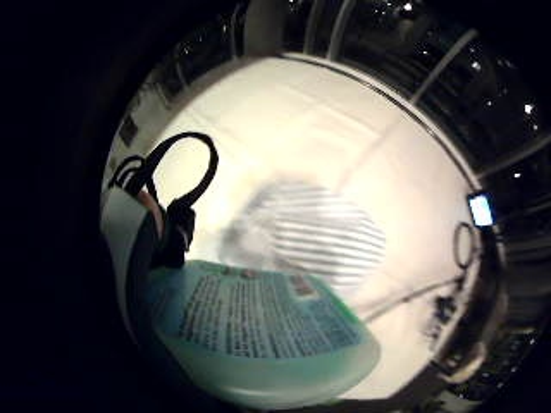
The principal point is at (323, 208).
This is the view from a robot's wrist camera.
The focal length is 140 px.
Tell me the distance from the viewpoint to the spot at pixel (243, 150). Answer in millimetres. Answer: ~285 mm
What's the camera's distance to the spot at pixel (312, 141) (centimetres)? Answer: ~31 cm
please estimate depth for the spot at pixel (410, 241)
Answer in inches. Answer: ~10 in
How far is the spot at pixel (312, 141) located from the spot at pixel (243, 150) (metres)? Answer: ~0.17 m
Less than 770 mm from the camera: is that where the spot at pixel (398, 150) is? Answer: yep
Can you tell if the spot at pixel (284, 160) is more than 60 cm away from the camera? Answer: nope
